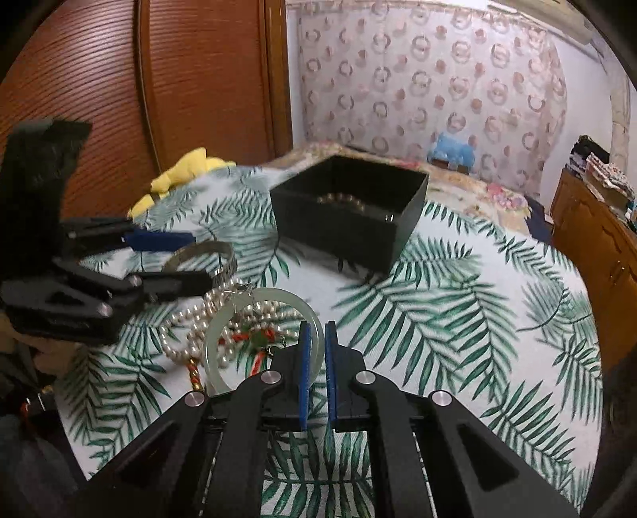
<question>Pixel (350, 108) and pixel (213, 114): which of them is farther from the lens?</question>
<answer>The farther one is pixel (350, 108).</answer>
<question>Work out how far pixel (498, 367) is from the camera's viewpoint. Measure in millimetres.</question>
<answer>Approximately 135 millimeters.</answer>
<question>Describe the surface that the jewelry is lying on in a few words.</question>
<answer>White cloth with green leaf print</answer>
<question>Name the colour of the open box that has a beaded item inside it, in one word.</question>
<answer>Black</answer>
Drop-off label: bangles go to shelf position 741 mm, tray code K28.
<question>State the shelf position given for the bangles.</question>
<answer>741 mm</answer>
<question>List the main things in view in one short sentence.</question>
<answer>There are bangles, beaded jewelry, an open black box, a yellow cloth, a curtain, a wooden cabinet and dark gripper jaws.</answer>
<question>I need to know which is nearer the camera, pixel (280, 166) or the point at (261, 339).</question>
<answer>Going with the point at (261, 339).</answer>
